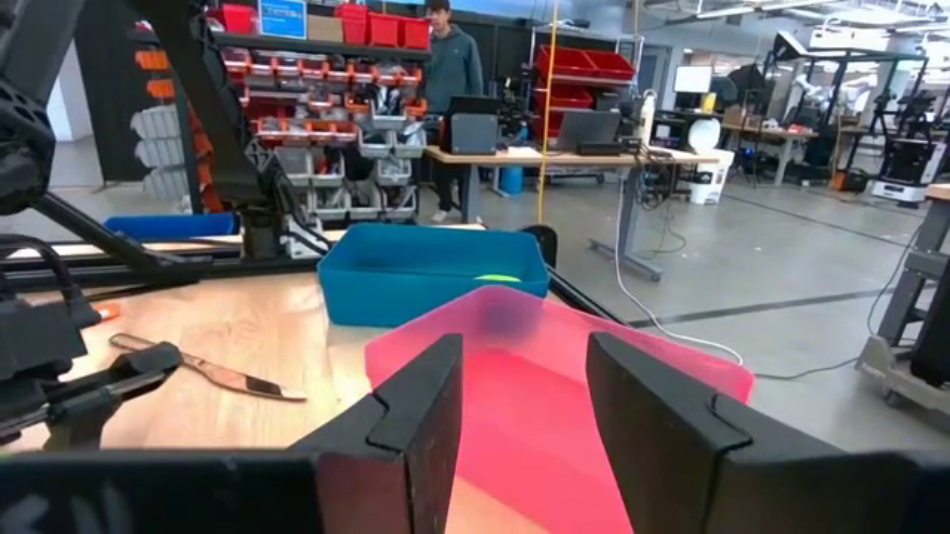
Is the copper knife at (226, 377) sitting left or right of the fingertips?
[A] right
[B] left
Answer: B
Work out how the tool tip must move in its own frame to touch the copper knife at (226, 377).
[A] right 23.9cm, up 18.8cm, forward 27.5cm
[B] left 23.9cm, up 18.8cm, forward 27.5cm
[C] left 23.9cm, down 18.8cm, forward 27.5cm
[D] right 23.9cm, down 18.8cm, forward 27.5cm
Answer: C
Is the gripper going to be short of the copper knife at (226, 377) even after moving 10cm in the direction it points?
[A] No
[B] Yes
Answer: B
